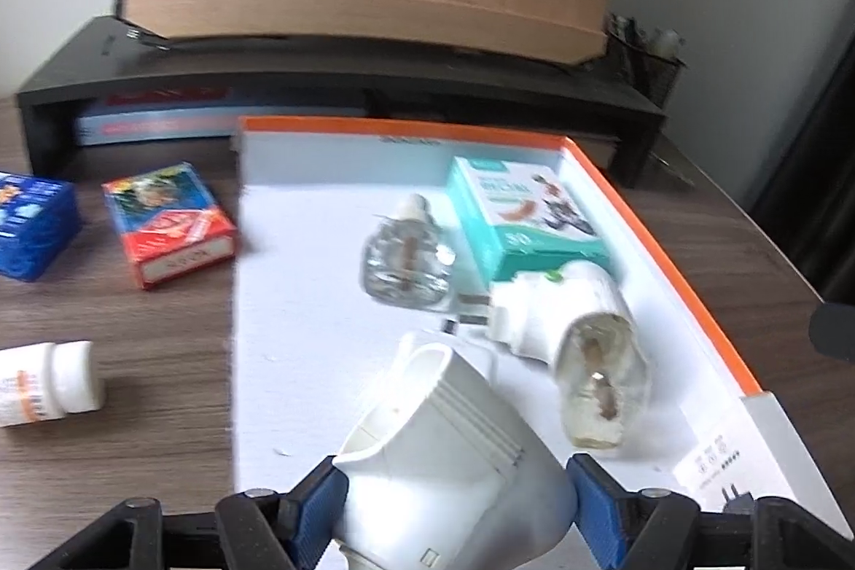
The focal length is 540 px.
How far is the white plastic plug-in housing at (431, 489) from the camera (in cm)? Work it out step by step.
Physical size ≈ 5.1 cm
Edges: (347, 561), (519, 415)
Size in the image = √((519 - 347)² + (561 - 415)²) = 226 px
Distance from the camera = focal length × physical size / size in the image = 540 × 5.1 / 226 = 12.2 cm
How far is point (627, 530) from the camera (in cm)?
9.9
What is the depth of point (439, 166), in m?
0.354
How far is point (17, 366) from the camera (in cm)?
16.5
